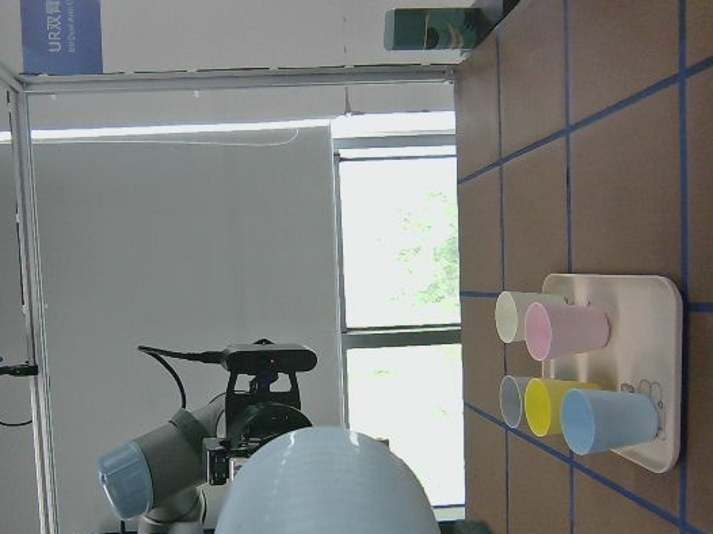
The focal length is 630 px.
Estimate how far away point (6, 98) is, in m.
1.305
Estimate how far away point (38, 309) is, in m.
1.248
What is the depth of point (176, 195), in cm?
231.9
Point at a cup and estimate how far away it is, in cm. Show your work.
Position in the image: (602, 420)
Edge pixels: (609, 392), (609, 449)
Apparent span = 449 - 392 = 57 px
Real span ~ 6.4 cm
Distance = focal length * real span / apparent span = 630 * 6.4 / 57 = 70.7 cm
